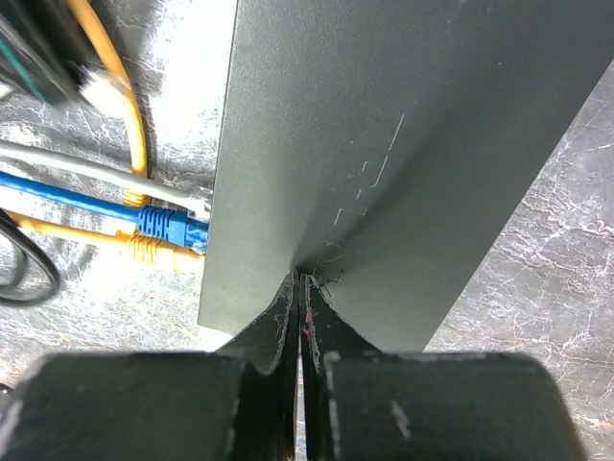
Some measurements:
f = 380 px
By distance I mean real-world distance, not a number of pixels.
distance from pixel (x=199, y=411) to pixel (x=39, y=327)? A rough figure will do. Don't use digits.
twenty-seven centimetres
how far away is pixel (x=160, y=279) from the camera in this shot
A rough figure will do. Don't use digits.
twenty centimetres
If you measured straight from pixel (x=230, y=304) to pixel (x=492, y=260) with a ruler, what would you get? A rough figure will do. Don't use digits.
eleven centimetres
Estimate the camera's range to pixel (x=566, y=93). A rough figure will do. Don't use digits.
ten centimetres
What's the camera's distance to pixel (x=492, y=260)? A rough figure will do. Don't use digits.
sixteen centimetres
What's the depth of pixel (x=331, y=230) in this frame? A rough figure will do. Don't use digits.
fourteen centimetres
